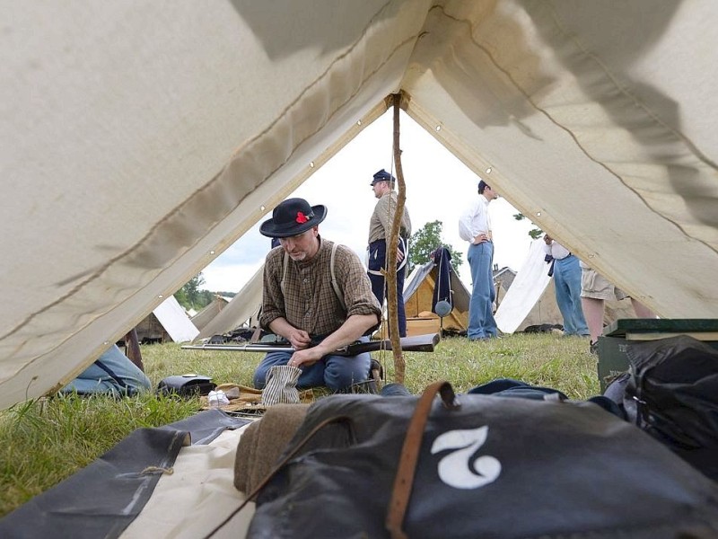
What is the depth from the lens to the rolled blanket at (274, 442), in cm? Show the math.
Edge pixels: (305, 403), (245, 496)
Actual size across the line of sight ≈ 18.4 cm
Size in the image = √((305 − 245)² + (496 − 403)²) = 111 px
Focal length ≈ 550 px
Depth = focal length × actual size / size in the image = 550 × 18.4 / 111 = 91.2 cm
